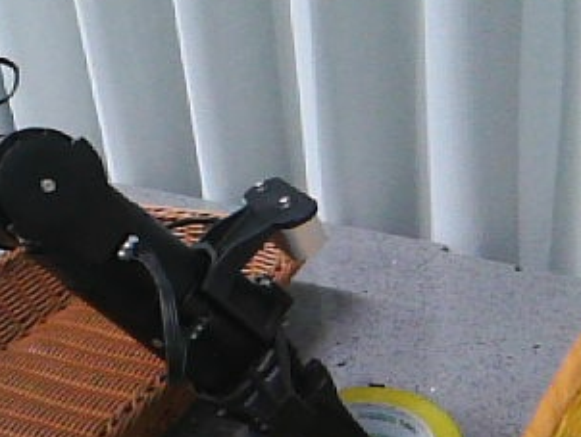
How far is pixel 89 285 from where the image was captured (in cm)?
45.0

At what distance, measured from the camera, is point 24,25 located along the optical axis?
3.404ft

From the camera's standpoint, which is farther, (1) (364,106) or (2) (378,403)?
(1) (364,106)

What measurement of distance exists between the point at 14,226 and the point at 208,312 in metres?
0.102

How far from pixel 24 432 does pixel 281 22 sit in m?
0.443

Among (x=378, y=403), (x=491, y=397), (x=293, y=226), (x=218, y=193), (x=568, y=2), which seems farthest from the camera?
(x=218, y=193)

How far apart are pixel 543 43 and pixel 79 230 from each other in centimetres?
44.2

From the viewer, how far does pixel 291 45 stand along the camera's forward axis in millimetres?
874

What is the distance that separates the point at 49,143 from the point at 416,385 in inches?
12.64

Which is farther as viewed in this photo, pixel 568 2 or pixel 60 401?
pixel 568 2

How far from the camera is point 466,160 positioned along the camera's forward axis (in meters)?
0.798

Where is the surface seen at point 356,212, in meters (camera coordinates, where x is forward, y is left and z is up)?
(0.891, -0.063, 0.005)

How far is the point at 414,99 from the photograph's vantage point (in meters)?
0.826

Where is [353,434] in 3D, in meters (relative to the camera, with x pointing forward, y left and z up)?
(0.489, -0.033, -0.113)

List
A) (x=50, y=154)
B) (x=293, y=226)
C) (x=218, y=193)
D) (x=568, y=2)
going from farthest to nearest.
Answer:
(x=218, y=193) > (x=568, y=2) > (x=293, y=226) > (x=50, y=154)

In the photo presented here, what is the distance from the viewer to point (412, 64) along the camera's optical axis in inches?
32.00

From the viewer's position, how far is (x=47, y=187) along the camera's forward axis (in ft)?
1.408

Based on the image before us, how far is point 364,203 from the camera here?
885 millimetres

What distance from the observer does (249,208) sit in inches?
19.72

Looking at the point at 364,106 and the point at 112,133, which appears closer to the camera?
the point at 364,106

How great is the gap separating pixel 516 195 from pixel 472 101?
3.64 inches

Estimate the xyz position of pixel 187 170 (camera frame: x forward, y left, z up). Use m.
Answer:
(0.995, 0.109, 0.051)

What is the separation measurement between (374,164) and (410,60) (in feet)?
0.343
